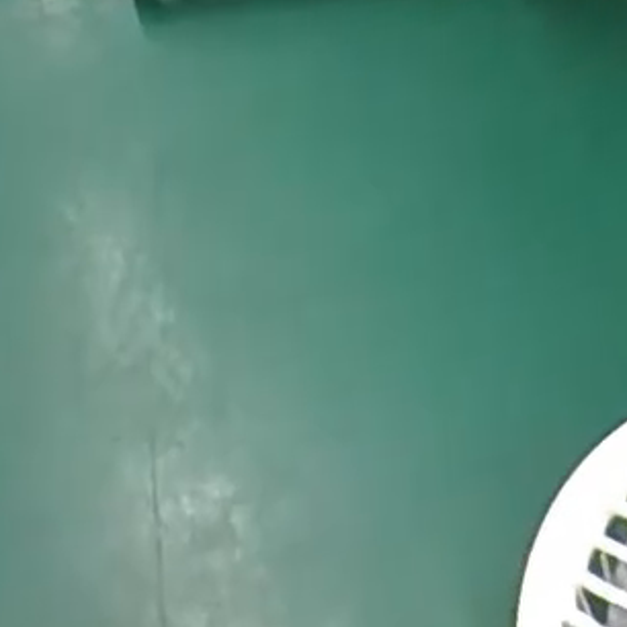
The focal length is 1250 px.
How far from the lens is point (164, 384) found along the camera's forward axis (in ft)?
0.922

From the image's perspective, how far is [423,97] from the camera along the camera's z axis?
1.030 feet

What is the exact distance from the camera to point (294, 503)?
269 millimetres

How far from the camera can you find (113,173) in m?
0.308

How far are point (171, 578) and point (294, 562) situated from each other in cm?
2.7

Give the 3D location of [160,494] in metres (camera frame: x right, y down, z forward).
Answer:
(-0.033, 0.039, 0.273)

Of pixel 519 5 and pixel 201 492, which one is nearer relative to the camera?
pixel 201 492

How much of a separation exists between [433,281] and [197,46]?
0.089 m

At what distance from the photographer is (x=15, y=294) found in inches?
12.05

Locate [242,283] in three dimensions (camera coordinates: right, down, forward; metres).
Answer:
(-0.016, -0.007, 0.290)

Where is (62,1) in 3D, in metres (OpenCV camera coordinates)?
(-0.067, -0.083, 0.330)

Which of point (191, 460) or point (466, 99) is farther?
point (466, 99)

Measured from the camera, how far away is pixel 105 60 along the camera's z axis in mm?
320

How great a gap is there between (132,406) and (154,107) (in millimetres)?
80

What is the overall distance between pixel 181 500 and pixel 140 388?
0.027 m

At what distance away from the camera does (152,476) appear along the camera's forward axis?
27.4 centimetres

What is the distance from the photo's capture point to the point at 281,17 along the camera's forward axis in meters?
0.327

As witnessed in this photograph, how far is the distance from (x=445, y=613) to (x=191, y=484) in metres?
0.061

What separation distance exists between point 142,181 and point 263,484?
0.270ft

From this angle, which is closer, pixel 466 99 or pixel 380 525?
pixel 380 525

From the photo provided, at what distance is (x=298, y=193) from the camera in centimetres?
29.9
